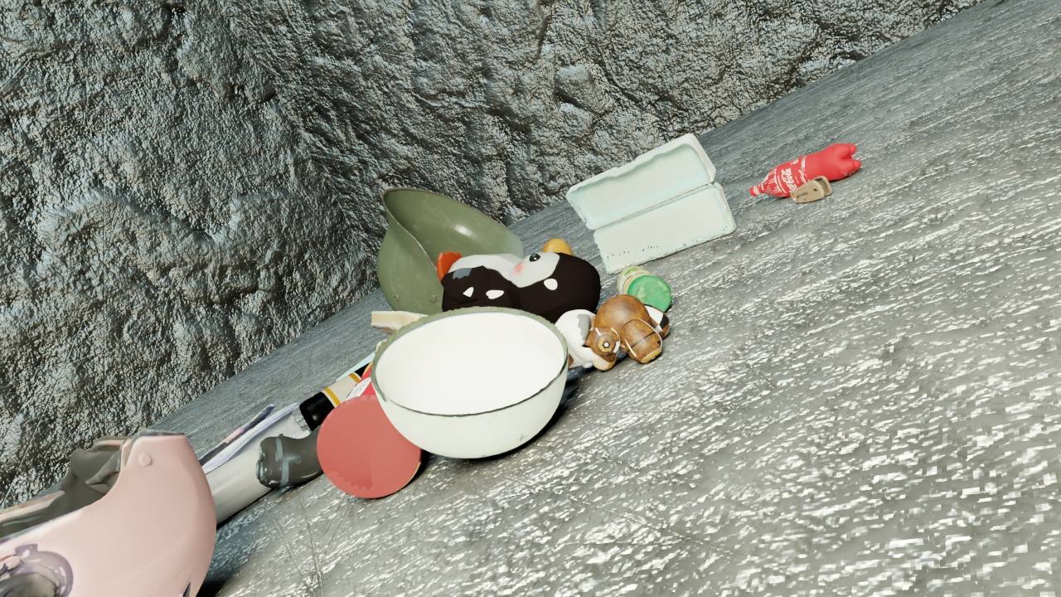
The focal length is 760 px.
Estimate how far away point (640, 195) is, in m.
0.956
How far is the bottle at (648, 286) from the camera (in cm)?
78.6
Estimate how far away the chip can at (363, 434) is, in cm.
72.6
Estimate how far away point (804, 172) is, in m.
0.922
